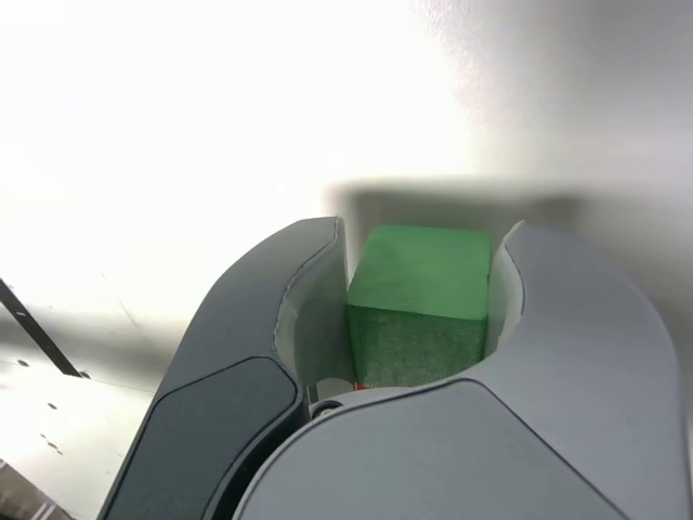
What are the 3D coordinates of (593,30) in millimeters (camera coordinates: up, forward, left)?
(58, 106, -63)

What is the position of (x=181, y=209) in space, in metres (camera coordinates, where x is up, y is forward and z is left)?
(0.022, 0.184, 0.071)

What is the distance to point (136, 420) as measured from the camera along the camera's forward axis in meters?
0.351

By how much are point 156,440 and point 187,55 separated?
124mm

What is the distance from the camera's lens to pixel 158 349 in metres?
0.266

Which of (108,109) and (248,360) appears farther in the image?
(108,109)

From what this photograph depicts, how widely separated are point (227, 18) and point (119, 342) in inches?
8.78

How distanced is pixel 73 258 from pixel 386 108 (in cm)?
19.4

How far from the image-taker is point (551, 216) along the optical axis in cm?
14.0

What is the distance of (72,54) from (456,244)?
0.151 m

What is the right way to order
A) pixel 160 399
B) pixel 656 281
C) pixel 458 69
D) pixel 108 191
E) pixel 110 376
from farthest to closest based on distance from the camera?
pixel 110 376
pixel 108 191
pixel 656 281
pixel 458 69
pixel 160 399

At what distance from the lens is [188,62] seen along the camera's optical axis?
141 millimetres

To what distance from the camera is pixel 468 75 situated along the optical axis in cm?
12.0

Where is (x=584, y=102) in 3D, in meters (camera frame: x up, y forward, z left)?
(0.044, 0.116, -0.067)

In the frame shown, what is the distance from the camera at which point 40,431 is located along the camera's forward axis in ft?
1.457

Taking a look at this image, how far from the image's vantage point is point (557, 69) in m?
0.113

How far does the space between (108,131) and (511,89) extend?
0.150 meters

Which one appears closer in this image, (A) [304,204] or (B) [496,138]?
(B) [496,138]

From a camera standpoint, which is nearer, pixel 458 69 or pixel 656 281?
pixel 458 69

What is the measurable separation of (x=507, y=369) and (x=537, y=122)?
8.9 cm

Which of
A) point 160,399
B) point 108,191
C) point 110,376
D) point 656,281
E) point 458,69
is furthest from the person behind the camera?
point 110,376

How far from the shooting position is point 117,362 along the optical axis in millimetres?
293

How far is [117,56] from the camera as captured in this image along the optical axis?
5.77 inches
